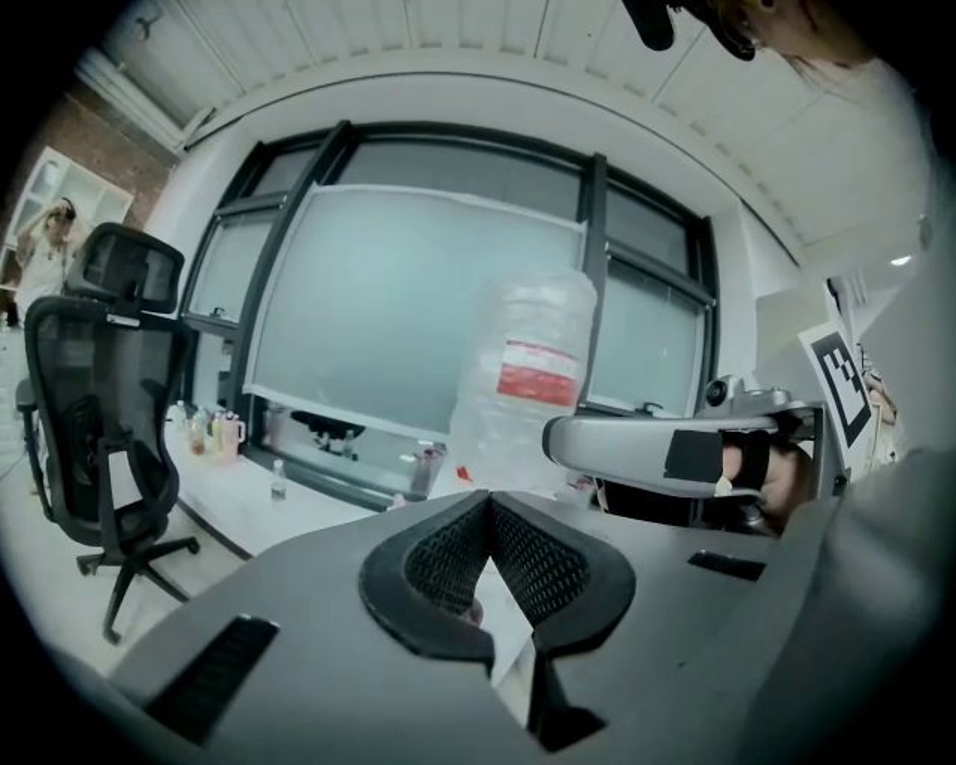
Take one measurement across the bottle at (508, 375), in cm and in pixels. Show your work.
Real size ≈ 23.9 cm
Opposite edges: (463, 366), (580, 389)
Apparent size = √((580 - 463)² + (389 - 366)²) = 119 px
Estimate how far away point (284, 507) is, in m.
0.70
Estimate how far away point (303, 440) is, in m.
1.06
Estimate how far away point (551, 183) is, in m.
1.06
